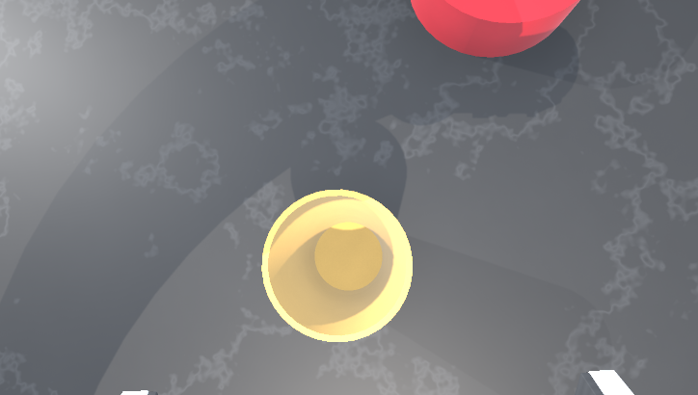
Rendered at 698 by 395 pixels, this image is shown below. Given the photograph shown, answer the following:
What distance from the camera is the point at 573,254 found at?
0.926 feet

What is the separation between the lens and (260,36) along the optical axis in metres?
0.308

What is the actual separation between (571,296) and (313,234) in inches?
6.48

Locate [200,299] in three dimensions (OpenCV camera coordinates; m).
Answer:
(-0.101, 0.068, 0.297)

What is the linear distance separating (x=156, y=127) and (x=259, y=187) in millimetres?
86

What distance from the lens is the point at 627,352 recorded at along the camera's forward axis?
276 mm

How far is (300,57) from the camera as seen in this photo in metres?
0.305

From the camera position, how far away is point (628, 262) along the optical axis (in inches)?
11.01

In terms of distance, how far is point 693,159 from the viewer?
0.282m

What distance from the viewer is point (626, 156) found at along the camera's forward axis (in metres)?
0.285

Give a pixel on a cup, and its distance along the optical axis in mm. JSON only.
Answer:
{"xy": [336, 265], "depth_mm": 288}

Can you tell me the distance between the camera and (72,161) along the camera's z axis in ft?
1.020

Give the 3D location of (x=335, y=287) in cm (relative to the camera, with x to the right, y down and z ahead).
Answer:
(-0.9, 5.8, 28.7)

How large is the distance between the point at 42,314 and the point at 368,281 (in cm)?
22.7

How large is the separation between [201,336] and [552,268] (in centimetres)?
23.1
